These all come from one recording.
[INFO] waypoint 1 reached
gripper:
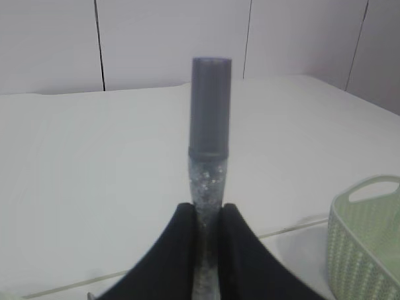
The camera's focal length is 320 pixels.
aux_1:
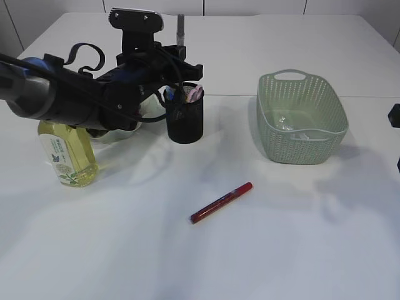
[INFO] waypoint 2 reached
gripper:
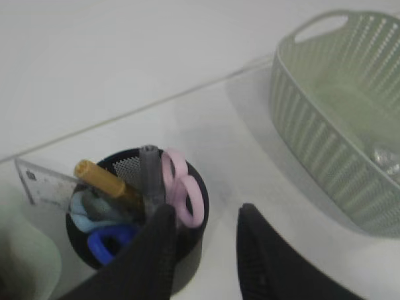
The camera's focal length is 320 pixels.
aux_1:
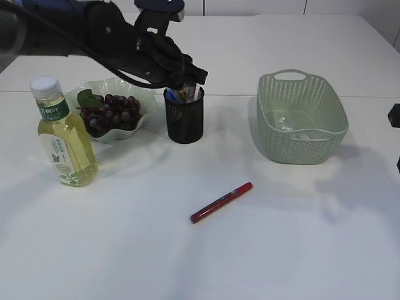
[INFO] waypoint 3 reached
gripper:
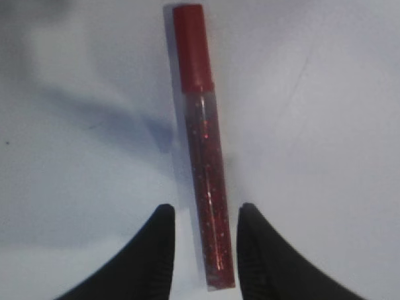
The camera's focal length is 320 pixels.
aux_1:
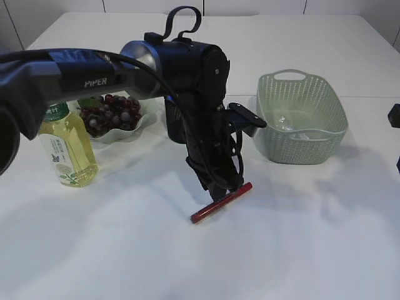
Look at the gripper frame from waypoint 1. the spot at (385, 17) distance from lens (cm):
103
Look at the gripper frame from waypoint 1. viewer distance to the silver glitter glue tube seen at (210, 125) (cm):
9
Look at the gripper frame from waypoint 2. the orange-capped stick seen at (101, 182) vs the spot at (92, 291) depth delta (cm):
13
